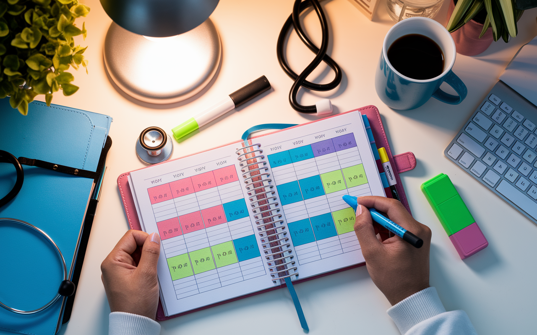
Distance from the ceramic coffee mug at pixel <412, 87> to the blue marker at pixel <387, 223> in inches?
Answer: approximately 6.5 inches
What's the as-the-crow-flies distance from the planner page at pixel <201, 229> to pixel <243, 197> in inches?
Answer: approximately 2.7 inches
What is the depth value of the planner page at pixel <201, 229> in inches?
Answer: approximately 21.1 inches
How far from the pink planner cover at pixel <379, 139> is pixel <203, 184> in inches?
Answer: approximately 9.5 inches
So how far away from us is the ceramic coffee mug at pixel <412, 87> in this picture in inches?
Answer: approximately 19.9 inches
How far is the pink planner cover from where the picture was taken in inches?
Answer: approximately 22.3 inches
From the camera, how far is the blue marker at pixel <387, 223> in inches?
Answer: approximately 19.7 inches
